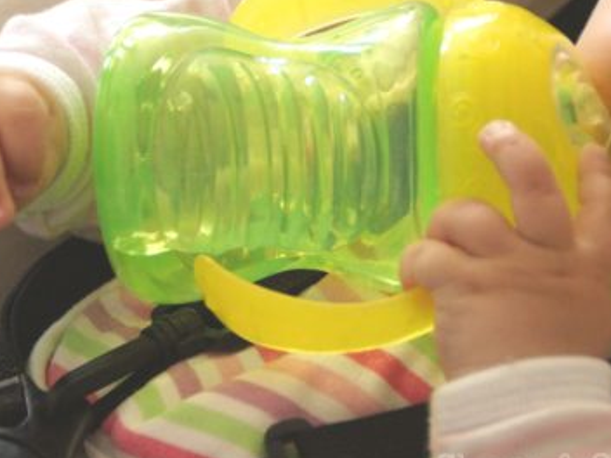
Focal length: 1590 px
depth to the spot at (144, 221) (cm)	41
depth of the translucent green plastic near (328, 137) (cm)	41
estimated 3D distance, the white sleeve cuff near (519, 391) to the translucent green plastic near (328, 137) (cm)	8
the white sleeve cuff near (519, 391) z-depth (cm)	37
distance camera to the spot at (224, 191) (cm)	41
